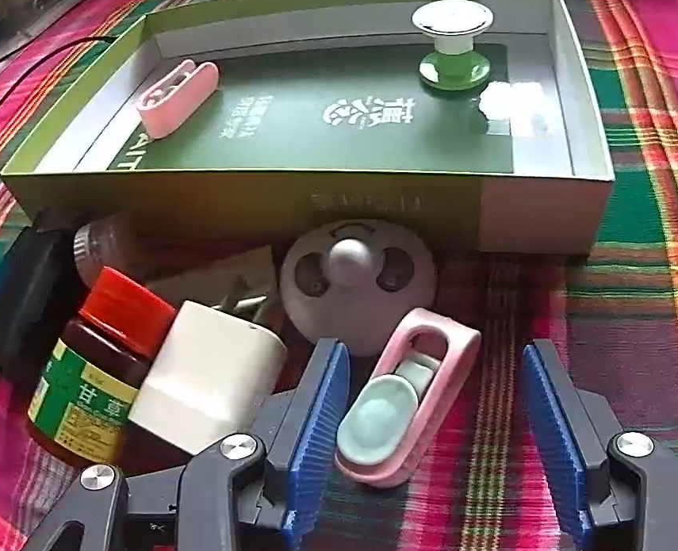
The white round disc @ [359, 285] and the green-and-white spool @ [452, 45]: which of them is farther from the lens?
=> The green-and-white spool
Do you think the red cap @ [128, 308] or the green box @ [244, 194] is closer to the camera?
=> The red cap
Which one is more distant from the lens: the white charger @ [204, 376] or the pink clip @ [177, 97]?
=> The pink clip
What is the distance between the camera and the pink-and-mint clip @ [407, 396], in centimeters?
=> 10.9 cm
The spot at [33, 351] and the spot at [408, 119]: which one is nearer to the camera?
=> The spot at [33, 351]
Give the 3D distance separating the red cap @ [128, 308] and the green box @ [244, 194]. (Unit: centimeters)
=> 5.1 cm
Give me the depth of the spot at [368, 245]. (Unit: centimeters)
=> 13.7 cm
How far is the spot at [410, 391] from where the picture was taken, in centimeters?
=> 10.9 cm
